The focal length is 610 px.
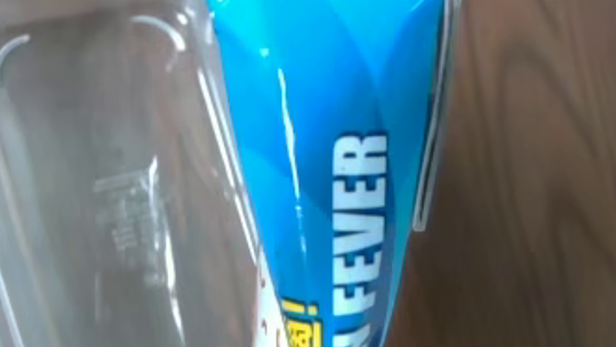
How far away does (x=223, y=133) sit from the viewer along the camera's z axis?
1.141 ft

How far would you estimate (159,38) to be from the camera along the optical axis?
1.127 ft

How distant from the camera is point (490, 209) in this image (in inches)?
15.27

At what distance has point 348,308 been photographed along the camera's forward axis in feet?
0.217

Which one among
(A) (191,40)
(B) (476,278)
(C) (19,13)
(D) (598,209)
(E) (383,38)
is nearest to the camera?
(E) (383,38)

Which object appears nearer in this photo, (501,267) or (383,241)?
(383,241)

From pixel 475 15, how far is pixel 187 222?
225mm

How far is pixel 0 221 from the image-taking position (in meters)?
0.314

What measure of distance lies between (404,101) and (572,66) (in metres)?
0.393

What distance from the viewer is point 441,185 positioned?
0.381m

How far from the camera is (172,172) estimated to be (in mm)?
339

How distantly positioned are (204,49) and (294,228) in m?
0.300

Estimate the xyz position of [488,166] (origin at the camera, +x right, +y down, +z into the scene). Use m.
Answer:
(0.117, -0.004, 0.390)

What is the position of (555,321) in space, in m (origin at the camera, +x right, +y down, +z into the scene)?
(0.166, 0.100, 0.394)

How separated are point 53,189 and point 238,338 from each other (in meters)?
0.128

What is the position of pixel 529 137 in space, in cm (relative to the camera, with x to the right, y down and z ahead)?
(14.7, -2.4, 40.0)

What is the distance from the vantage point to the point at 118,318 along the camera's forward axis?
32.4 cm

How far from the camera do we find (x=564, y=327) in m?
0.396

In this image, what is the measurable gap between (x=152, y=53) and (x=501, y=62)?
21.9 centimetres

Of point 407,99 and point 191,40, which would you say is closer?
point 407,99

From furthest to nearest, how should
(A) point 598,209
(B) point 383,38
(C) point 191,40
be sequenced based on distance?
(A) point 598,209, (C) point 191,40, (B) point 383,38

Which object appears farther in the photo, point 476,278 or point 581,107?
point 581,107

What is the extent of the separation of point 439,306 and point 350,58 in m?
0.334
